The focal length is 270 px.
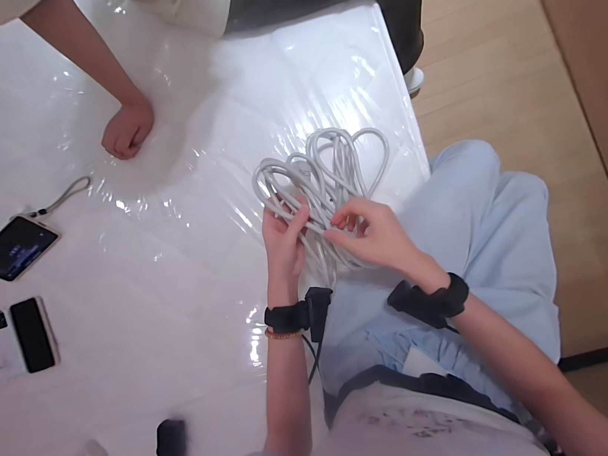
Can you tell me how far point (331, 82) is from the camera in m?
0.506

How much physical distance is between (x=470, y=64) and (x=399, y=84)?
82.0cm

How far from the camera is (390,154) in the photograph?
1.617ft

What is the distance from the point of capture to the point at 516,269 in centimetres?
45.0

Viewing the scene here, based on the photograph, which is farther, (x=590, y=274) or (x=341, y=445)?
(x=590, y=274)

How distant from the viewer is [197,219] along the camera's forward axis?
0.549 meters

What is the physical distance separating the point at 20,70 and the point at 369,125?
0.749 meters

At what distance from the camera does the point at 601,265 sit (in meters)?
0.972

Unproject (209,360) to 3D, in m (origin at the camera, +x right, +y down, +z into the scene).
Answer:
(-0.199, 0.278, 0.566)

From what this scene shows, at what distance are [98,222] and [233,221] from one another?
0.972 feet

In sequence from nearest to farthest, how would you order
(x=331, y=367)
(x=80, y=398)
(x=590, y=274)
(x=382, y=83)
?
1. (x=331, y=367)
2. (x=382, y=83)
3. (x=80, y=398)
4. (x=590, y=274)

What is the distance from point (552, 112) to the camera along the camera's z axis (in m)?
0.950

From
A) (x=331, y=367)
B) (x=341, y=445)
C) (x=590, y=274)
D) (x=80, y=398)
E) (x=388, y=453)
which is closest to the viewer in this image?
(x=388, y=453)

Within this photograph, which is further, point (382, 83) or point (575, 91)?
point (575, 91)

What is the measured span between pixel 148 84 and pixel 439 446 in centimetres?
78.0

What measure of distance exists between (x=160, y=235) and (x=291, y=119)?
35.7 cm

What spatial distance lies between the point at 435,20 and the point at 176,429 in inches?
60.07

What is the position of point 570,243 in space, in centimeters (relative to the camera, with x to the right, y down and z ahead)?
(101.8, 6.0, 103.0)

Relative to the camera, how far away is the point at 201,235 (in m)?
0.548

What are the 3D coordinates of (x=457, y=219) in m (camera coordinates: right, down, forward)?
(0.254, -0.014, 0.447)

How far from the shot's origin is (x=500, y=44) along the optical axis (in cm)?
98.3

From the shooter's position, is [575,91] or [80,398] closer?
[80,398]

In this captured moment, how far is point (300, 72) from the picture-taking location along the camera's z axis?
19.97 inches
